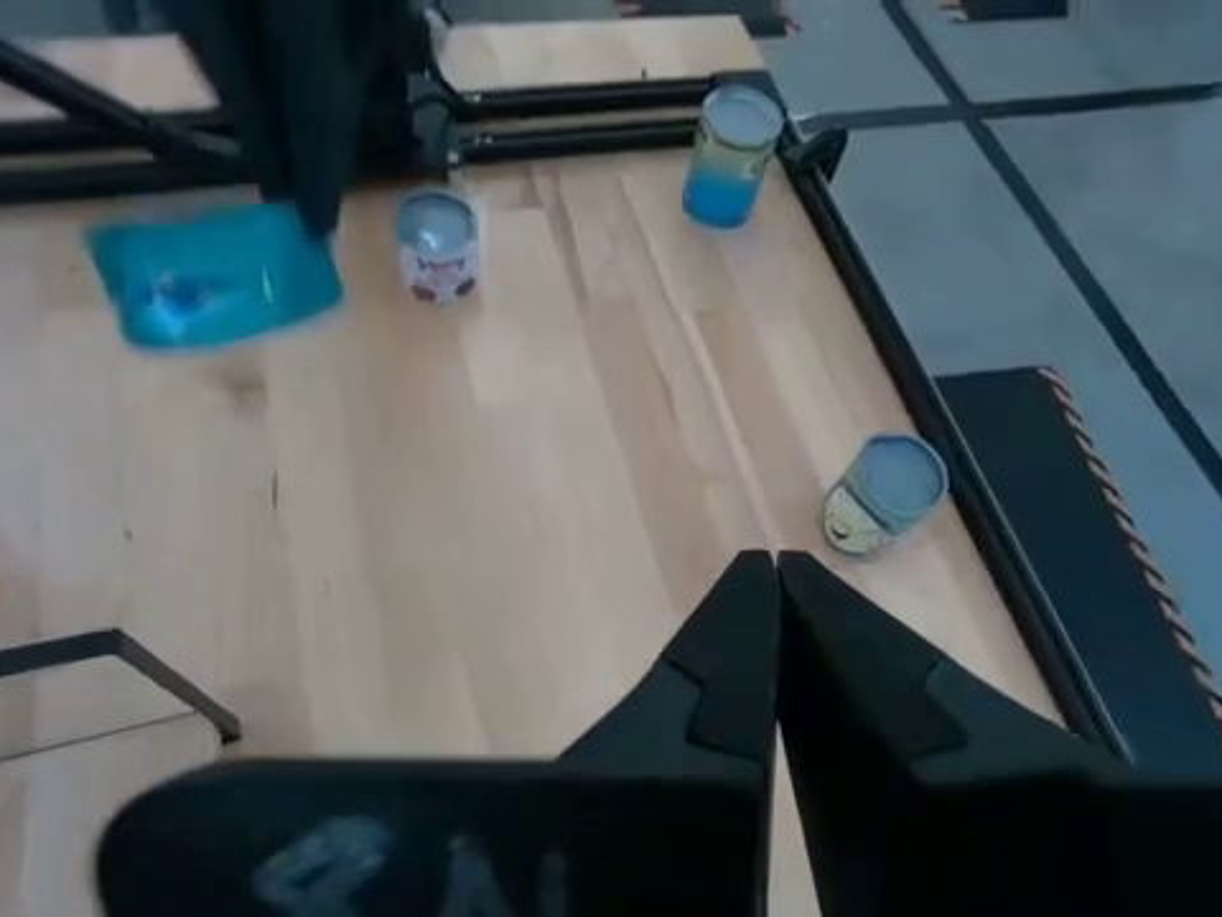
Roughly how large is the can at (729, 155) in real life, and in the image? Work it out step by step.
Real size ≈ 11.5 cm
Endpoints: (707, 222), (751, 89)
Size in the image = √((751 − 707)² + (222 − 89)²) = 140 px
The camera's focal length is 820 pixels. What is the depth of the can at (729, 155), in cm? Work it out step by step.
Depth = focal length × real size ÷ size in the image = 820 × 11.5 ÷ 140 = 67.4 cm
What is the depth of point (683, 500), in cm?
60.4
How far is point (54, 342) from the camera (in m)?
0.575
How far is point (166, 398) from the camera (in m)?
0.569
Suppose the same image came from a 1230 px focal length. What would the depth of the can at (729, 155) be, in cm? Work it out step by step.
Depth = focal length × real size ÷ size in the image = 1230 × 11.5 ÷ 140 = 101.0 cm
